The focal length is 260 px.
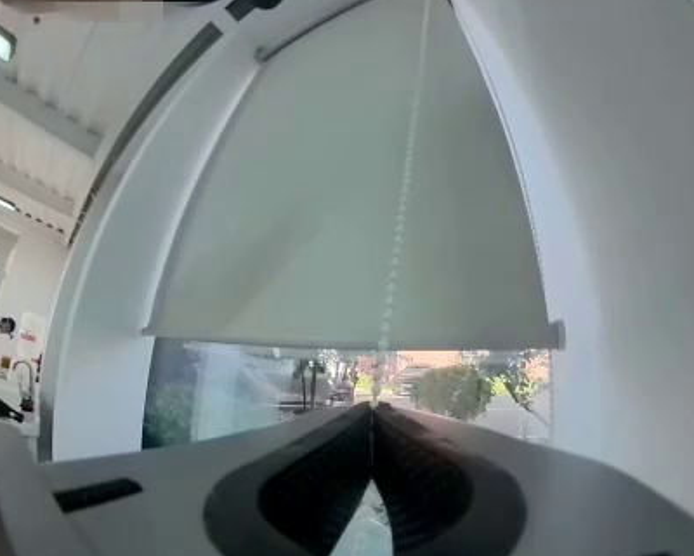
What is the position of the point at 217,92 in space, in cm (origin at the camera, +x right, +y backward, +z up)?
(-47.1, -77.8, 64.4)

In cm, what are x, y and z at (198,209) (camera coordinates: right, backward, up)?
(-37.9, -62.0, 17.1)

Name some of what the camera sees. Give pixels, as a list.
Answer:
- bead chain (403, 193)

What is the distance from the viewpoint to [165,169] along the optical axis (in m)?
0.630

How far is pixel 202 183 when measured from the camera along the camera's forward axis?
2.204 feet

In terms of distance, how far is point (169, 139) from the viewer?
24.99 inches

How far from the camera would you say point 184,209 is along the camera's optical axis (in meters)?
0.671

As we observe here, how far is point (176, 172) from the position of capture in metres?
0.658

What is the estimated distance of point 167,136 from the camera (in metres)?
0.629

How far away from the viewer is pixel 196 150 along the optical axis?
2.348ft

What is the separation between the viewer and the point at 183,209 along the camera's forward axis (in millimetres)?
674
